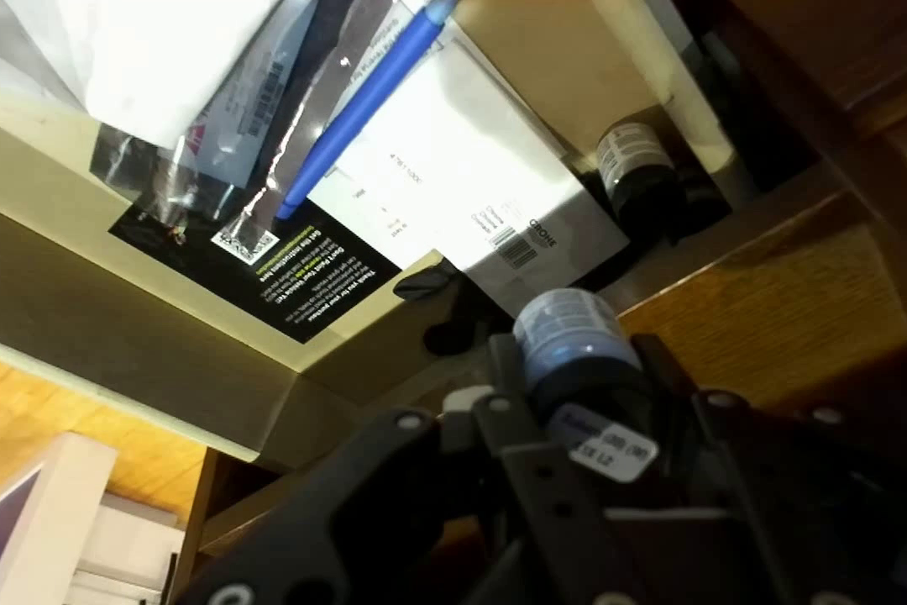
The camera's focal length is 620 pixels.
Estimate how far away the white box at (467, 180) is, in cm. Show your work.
Actual size ≈ 14.2 cm
Edges: (379, 108), (585, 276)
Size in the image = √((585 - 379)² + (276 - 108)²) = 266 px
Depth = focal length · actual size / size in the image = 620 · 14.2 / 266 = 33.1 cm
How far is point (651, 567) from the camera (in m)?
0.086
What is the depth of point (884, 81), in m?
0.182
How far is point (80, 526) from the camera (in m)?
2.179
